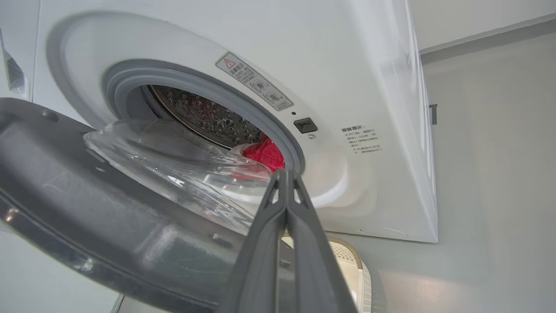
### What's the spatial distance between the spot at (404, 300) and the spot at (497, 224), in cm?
24.7

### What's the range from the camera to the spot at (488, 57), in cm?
62.2

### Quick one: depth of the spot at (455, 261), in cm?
43.0

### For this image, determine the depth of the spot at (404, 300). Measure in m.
0.445

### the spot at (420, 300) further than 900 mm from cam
No.

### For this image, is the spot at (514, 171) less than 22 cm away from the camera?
No.

